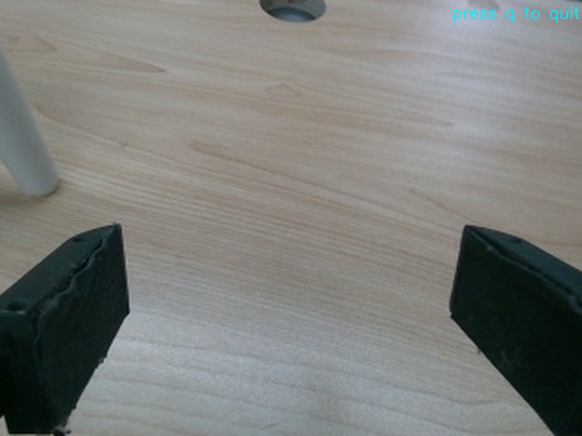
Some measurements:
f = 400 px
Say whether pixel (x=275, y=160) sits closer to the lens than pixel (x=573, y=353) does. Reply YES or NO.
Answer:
NO
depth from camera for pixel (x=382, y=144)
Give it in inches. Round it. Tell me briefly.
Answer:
The distance between the lens and pixel (x=382, y=144) is 9 inches.
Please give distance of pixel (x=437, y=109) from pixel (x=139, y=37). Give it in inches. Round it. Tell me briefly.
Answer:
The actual distance between pixel (x=437, y=109) and pixel (x=139, y=37) is close to 8 inches.
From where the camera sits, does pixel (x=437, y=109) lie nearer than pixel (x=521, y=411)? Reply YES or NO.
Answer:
NO
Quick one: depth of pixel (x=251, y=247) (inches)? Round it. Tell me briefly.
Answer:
The range from the camera to pixel (x=251, y=247) is 7 inches.
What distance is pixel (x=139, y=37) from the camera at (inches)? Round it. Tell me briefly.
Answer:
The camera is separated from pixel (x=139, y=37) by 10 inches.
